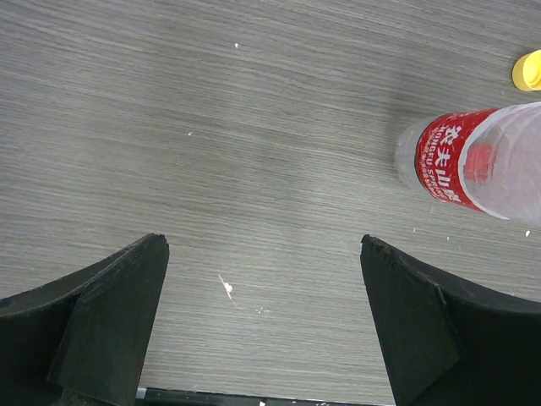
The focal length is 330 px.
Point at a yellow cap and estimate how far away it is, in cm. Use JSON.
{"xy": [528, 70], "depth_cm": 26.7}
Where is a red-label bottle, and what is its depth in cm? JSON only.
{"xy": [482, 161], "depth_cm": 17.1}
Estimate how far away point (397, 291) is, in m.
0.11
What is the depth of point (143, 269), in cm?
12.1
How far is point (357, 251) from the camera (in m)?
0.28
